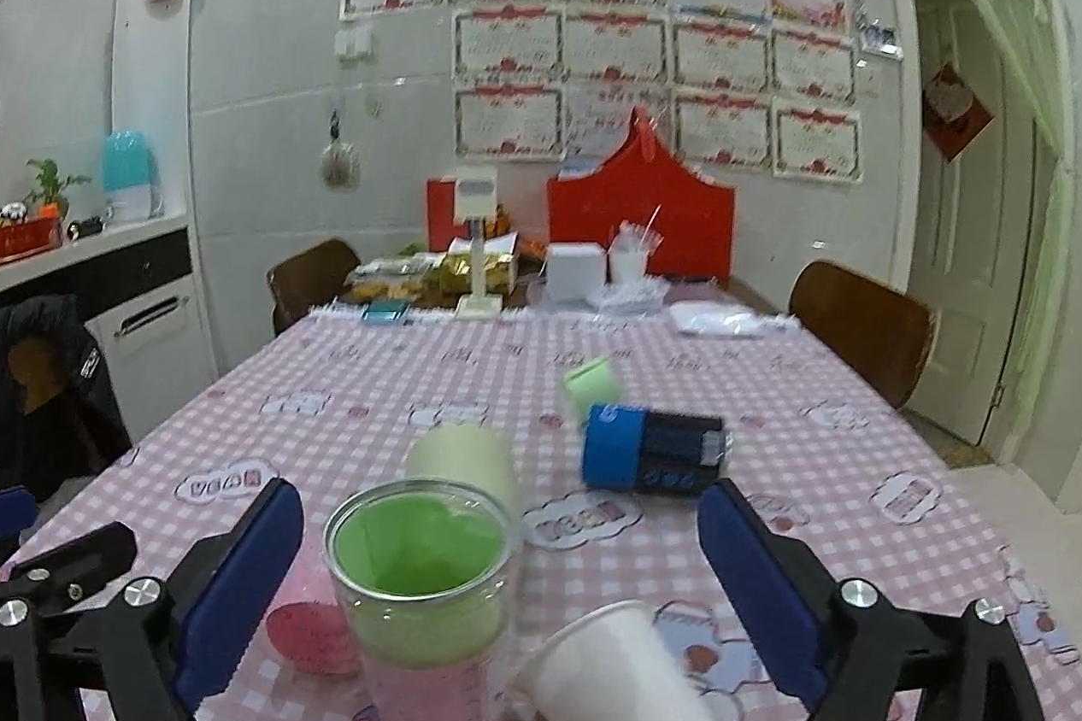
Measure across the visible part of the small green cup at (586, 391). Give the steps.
Actual size: about 5.1 cm
Edges: (570, 400), (617, 377)
Size in pixels = sqrt((617 - 570)^2 + (400 - 377)^2) = 52 px
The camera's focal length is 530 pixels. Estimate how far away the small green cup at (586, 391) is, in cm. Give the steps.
Depth = focal length * actual size / size in pixels = 530 * 5.1 / 52 = 52.0 cm
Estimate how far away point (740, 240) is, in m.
1.273
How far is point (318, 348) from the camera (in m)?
0.730
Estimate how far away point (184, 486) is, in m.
0.405
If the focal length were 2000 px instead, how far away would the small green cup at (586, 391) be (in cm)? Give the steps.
Depth = focal length * actual size / size in pixels = 2000 * 5.1 / 52 = 196.2 cm
